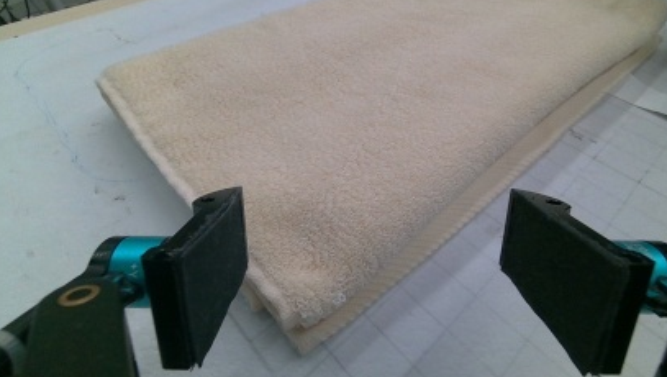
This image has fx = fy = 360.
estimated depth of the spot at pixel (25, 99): 0.228m
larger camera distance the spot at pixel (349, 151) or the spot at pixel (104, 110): The spot at pixel (104, 110)
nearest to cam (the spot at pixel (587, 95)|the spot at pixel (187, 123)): The spot at pixel (187, 123)
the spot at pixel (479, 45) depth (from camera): 0.223m
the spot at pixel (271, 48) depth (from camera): 0.220m
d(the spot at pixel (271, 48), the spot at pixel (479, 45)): 0.130m
